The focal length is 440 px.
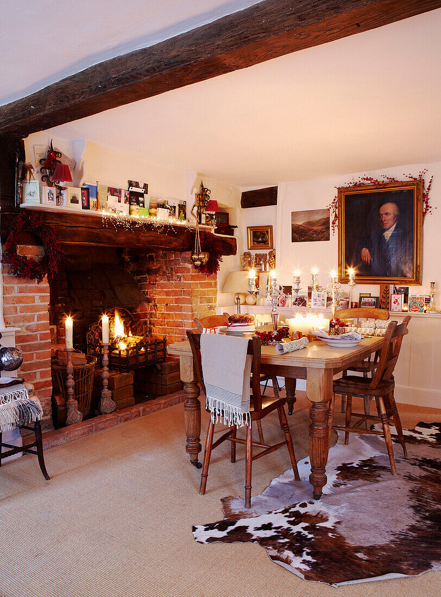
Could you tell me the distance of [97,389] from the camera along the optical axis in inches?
162

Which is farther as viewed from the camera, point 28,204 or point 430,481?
point 28,204

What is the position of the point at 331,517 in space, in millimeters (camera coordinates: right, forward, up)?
(585, 2291, -1154)

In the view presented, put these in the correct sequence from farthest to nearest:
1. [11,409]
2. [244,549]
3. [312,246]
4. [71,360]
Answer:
1. [312,246]
2. [71,360]
3. [11,409]
4. [244,549]

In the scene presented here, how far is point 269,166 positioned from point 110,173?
5.32 feet

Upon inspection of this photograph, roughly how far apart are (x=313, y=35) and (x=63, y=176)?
2.21m

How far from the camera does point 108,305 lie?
4660mm

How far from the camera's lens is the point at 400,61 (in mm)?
2330

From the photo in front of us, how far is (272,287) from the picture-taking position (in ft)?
10.0

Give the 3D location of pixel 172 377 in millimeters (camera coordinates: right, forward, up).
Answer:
(-506, 4578, -831)

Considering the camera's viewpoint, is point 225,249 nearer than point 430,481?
No

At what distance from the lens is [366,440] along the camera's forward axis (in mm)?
3375

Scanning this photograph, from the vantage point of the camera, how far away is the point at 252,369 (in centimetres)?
240

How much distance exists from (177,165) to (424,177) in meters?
2.53

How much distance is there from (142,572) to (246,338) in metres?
1.17

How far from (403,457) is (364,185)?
9.48 ft

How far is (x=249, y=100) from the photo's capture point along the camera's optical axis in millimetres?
2828

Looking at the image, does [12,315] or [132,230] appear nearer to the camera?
[12,315]

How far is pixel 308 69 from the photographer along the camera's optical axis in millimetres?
2410

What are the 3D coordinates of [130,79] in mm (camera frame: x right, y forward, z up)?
(-467, 2262, 1139)

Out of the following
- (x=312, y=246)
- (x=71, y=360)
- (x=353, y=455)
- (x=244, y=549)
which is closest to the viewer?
(x=244, y=549)

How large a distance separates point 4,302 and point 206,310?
2.38m

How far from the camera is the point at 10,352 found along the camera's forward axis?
2.79 metres
